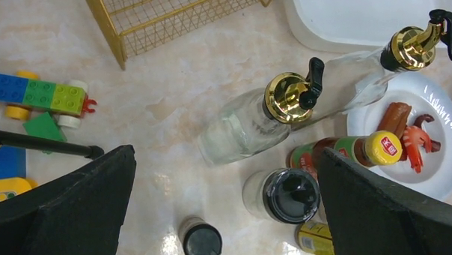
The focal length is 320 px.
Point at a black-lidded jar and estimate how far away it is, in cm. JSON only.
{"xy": [198, 235], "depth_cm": 33.3}
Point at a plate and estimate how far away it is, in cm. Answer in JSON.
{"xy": [412, 89], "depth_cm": 51.8}
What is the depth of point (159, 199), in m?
0.43
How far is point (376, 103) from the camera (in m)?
0.52
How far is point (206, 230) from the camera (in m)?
0.34
